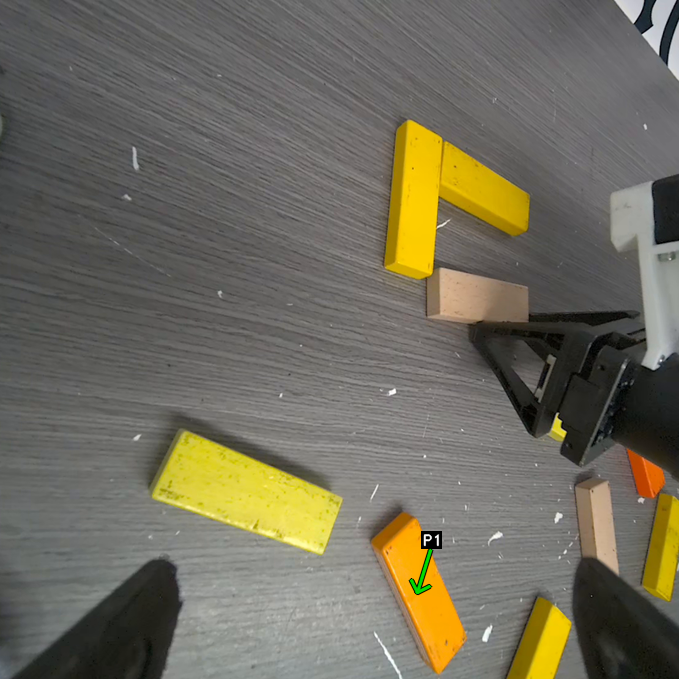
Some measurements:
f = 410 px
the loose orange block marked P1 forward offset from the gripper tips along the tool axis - 0.091 meters
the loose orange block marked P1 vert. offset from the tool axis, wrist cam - 0.134 meters down
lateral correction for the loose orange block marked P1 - right
